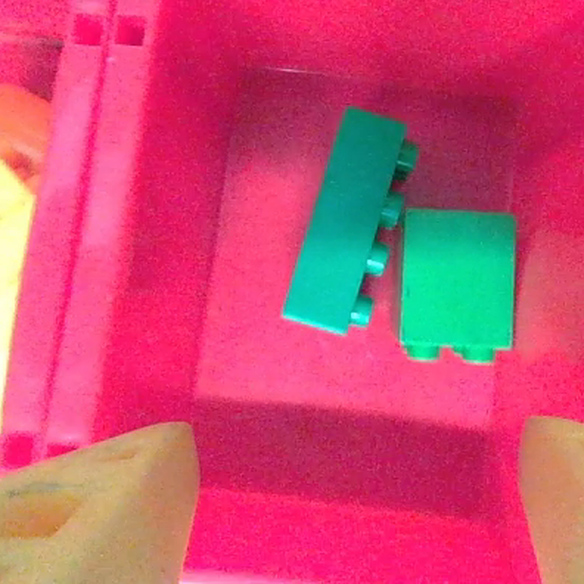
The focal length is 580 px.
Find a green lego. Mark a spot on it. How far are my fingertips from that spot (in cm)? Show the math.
Where the fingertips would meet: pixel (359, 448), depth: about 9.3 cm
Green lego: pixel (372, 157), depth: about 16.5 cm
Forward = object depth - fingertip depth = 16.5 - 9.3 = 7.2 cm
Right of the fingertips: about 0.5 cm
Down from the fingertips: about -5.6 cm
Distance = sqrt(forward^2 + right^2 + down^2) = sqrt(7.2^2 + 0.5^2 + (-5.6)^2) = 9.1 cm
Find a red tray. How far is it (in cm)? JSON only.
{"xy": [359, 465], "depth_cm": 18.7}
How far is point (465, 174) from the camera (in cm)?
19.6
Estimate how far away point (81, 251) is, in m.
0.12
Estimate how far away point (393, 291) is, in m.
0.19
